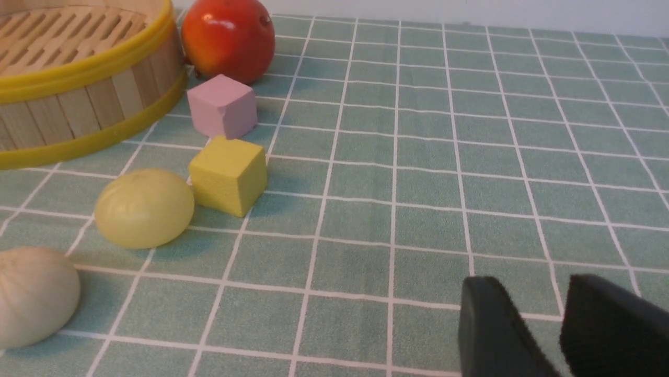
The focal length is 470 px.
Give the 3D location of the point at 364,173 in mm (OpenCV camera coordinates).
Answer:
(14, -17, 346)

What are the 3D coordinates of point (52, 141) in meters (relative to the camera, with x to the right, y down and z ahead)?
(-0.203, -0.039, 0.331)

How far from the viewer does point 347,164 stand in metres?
0.35

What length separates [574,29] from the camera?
53.0cm

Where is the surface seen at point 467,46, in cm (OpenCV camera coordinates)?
(12.8, -15.7, 49.5)

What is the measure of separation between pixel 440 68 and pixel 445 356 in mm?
302

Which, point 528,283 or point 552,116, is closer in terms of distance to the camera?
point 528,283

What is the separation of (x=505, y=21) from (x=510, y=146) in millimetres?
225

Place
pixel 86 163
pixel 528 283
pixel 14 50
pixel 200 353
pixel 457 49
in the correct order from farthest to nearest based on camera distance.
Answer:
pixel 457 49, pixel 14 50, pixel 86 163, pixel 528 283, pixel 200 353

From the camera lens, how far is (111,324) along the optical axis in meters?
0.25

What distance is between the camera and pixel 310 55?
469mm

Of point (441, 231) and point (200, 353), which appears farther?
point (441, 231)

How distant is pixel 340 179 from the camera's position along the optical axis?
34.0 centimetres

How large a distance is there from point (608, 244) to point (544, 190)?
0.06m

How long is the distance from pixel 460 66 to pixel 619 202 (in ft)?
0.66

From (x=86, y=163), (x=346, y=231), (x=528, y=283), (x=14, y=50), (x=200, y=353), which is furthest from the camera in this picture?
(x=14, y=50)

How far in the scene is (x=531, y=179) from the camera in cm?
34.7

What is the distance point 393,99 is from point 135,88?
209 mm

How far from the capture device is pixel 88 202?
1.032 ft

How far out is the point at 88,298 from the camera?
0.26 m

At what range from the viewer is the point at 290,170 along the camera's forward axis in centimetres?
34.5
